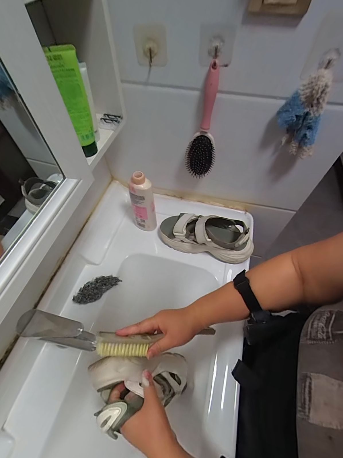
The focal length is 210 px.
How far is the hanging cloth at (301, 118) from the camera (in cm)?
41.0
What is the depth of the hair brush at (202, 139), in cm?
46.6
